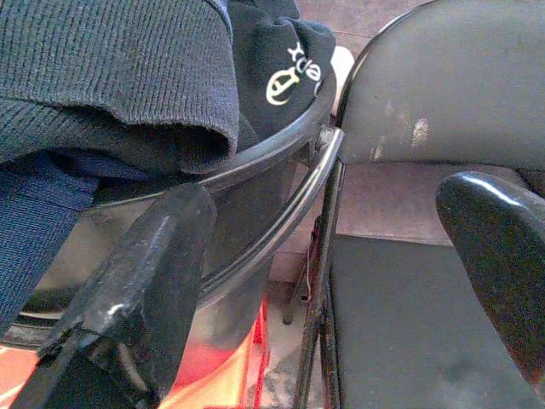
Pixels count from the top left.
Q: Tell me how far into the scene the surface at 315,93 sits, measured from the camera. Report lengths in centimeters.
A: I'd estimate 20.5 cm.
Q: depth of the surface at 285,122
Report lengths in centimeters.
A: The surface at 285,122 sits about 19.7 cm away.
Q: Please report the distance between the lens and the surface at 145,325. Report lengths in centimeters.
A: Looks like 6.1 cm.
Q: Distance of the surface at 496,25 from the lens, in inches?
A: I'd estimate 14.8 in.
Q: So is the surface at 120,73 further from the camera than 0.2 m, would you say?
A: Nope.
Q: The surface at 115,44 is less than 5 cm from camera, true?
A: Nope.
